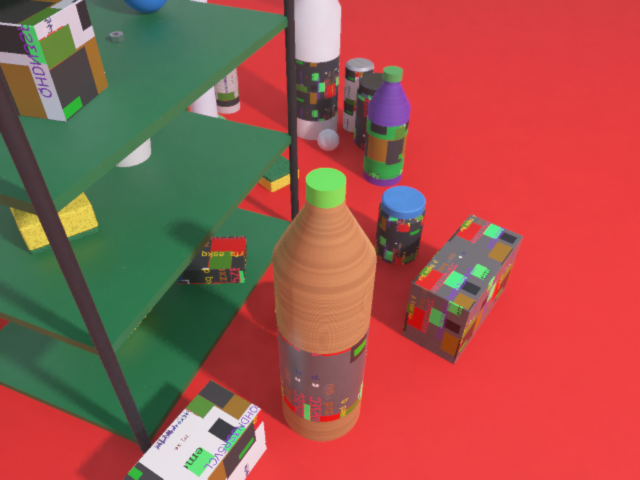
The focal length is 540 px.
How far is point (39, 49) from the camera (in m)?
0.394
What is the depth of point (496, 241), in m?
0.669
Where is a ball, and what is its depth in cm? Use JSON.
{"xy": [328, 140], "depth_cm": 97.5}
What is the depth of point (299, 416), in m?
0.553
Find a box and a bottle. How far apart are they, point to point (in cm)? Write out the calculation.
Box: at (460, 287), depth ≈ 60.9 cm
Bottle: at (386, 130), depth ≈ 84.8 cm
Gap in the image plane ≈ 23.4 cm
Depth gap = 84.8 - 60.9 = 23.9 cm
Total distance = √(gap in the image plane² + depth gap²) = √(23.4² + 23.9²) = 33.4 cm
